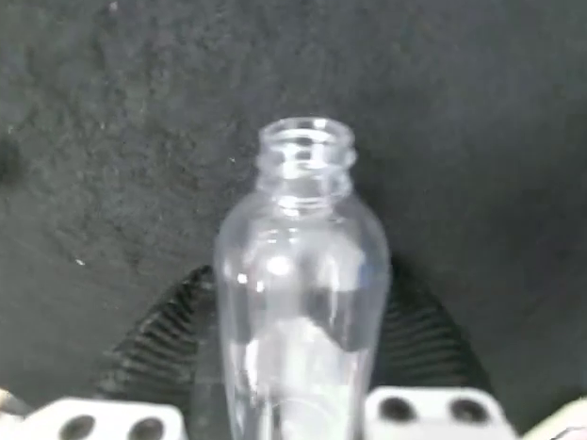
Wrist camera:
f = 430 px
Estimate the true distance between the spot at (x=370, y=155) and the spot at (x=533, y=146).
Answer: A straight line from the spot at (x=370, y=155) to the spot at (x=533, y=146) would be 1.5 inches long.
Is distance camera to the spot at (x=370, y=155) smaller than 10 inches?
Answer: yes
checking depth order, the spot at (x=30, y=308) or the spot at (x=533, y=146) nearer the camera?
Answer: The spot at (x=30, y=308) and the spot at (x=533, y=146) differ in depth, and the closer of them is the spot at (x=533, y=146).
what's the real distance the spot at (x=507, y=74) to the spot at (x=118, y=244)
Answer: The distance from the spot at (x=507, y=74) to the spot at (x=118, y=244) is 4.6 inches.
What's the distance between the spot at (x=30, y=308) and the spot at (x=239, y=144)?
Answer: The direct distance between the spot at (x=30, y=308) and the spot at (x=239, y=144) works out to 4.0 inches.
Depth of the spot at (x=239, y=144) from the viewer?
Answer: The spot at (x=239, y=144) sits 4.4 inches from the camera.
